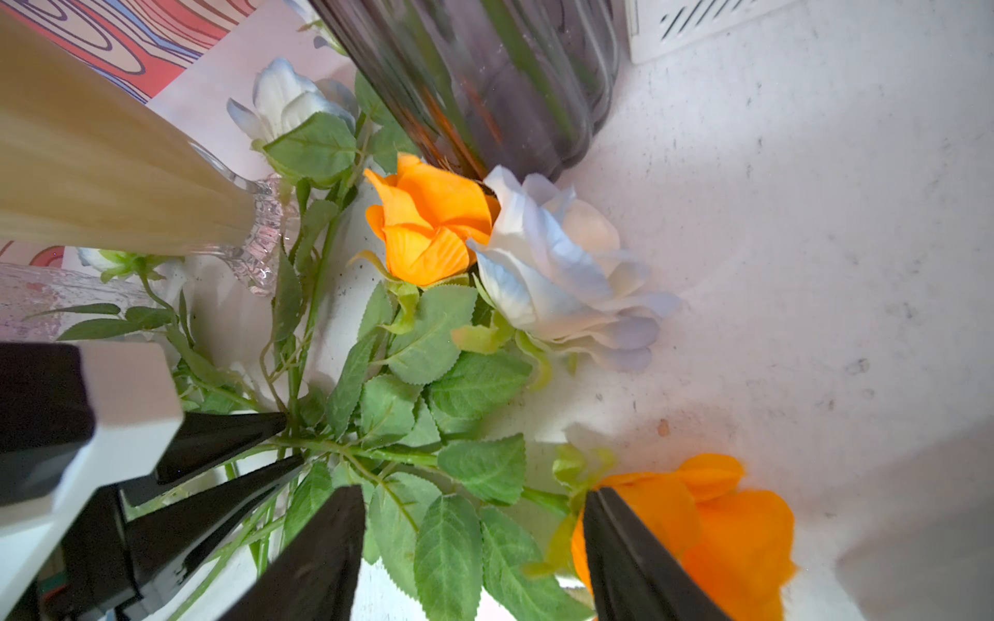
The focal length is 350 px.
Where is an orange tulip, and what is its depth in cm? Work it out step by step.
Pixel: (433, 212)
Opposite edges: (405, 153), (455, 274)
Apparent span = √((455 − 405)² + (274 − 153)²) = 131 px
Physical span ≈ 5.9 cm
Depth = focal length × physical span / apparent span = 350 × 5.9 / 131 = 15.8 cm
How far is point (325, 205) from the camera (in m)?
0.23
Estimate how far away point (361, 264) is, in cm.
23.9
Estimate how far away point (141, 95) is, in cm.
49.3
